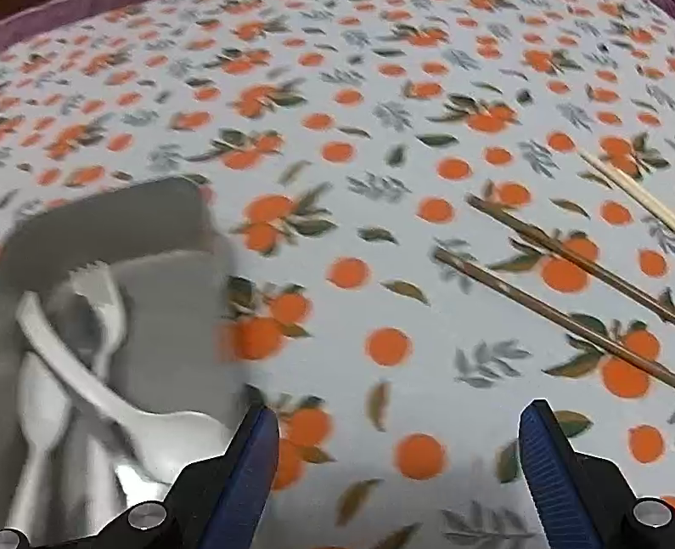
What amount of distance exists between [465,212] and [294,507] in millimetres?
192

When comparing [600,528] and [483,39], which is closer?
[600,528]

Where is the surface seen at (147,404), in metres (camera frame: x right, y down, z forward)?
(-0.093, 0.061, 0.236)

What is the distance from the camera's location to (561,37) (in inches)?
17.72

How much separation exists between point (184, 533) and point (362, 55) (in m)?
0.425

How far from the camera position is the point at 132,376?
0.246 m

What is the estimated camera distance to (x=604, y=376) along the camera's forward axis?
0.227 m

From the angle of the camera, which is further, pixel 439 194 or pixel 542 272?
pixel 439 194

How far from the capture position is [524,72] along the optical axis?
0.403 m

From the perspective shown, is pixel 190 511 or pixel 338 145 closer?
pixel 190 511

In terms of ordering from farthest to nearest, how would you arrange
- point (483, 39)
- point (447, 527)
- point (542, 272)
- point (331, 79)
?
point (483, 39), point (331, 79), point (542, 272), point (447, 527)

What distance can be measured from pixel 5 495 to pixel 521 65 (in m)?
0.476

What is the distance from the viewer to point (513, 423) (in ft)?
0.716

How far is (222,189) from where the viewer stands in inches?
12.97

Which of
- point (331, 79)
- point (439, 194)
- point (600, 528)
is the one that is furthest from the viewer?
point (331, 79)

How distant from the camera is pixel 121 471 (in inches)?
7.73

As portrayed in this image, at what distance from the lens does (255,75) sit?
16.53 inches

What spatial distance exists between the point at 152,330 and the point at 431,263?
153mm

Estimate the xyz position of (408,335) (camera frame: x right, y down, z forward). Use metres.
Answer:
(0.035, 0.030, 0.252)

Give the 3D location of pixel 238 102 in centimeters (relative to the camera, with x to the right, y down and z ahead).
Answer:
(-8.1, -13.6, 39.6)

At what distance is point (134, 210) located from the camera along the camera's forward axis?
26.5 cm

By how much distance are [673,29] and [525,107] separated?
0.325m

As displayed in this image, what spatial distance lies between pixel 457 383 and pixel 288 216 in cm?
14.2
